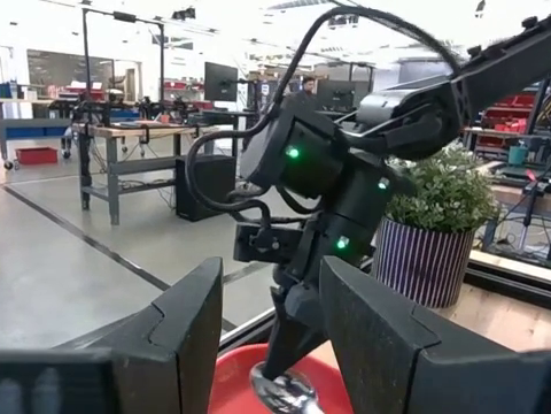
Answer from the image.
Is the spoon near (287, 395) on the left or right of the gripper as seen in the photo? right
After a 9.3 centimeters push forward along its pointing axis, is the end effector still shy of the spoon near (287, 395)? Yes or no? Yes
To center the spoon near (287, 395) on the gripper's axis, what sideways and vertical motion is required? 2.9 centimeters to the right, then 20.8 centimeters down
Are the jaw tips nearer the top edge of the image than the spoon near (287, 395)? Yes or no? Yes
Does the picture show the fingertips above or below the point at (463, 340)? Above
